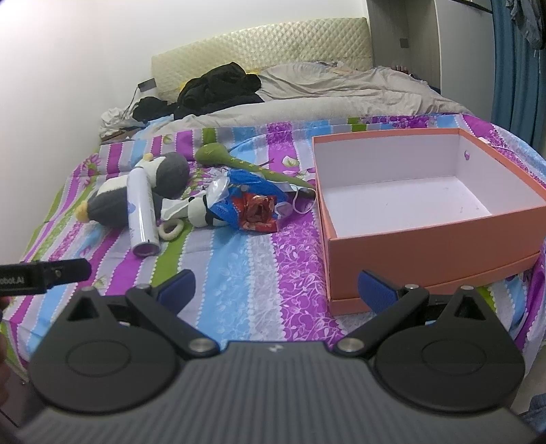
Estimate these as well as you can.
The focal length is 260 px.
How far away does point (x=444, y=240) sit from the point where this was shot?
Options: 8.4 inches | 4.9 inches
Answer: 8.4 inches
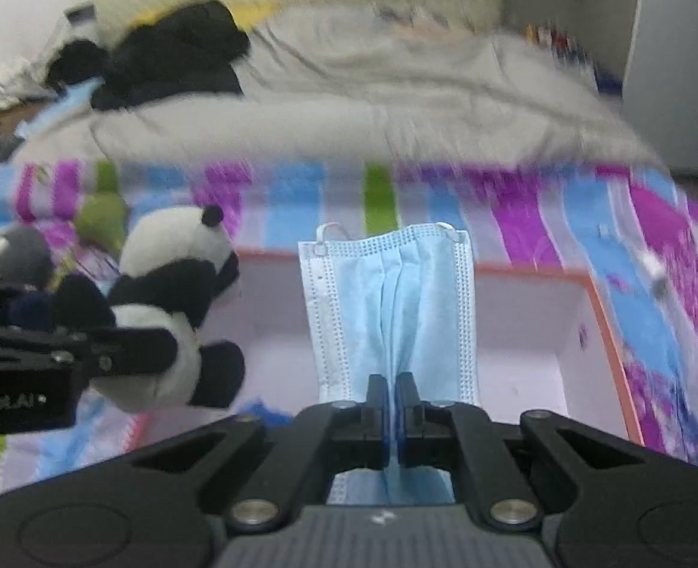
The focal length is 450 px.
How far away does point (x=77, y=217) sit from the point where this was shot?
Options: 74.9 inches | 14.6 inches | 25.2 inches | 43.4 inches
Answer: 25.2 inches
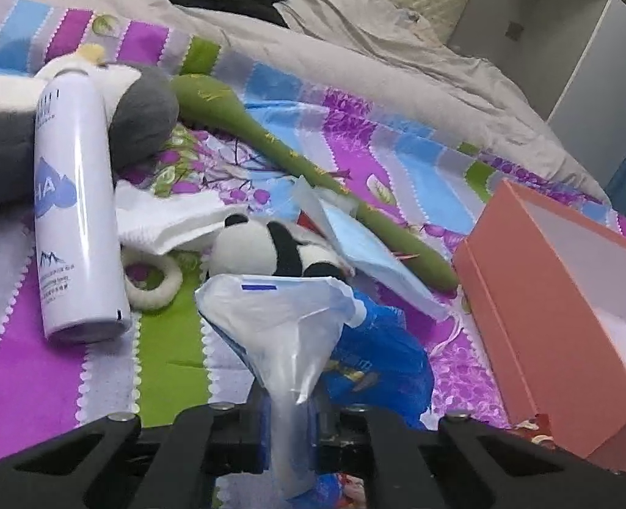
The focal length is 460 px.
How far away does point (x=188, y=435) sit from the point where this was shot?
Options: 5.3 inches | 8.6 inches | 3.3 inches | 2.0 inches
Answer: 3.3 inches
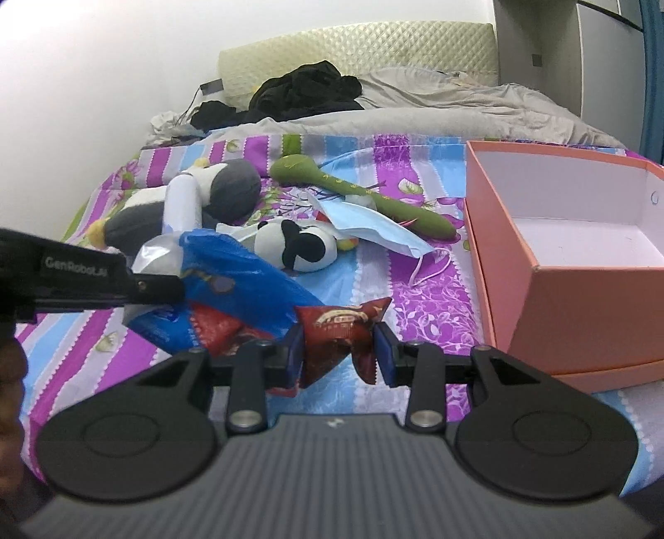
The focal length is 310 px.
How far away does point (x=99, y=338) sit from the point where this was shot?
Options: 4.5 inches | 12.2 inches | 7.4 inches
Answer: 12.2 inches
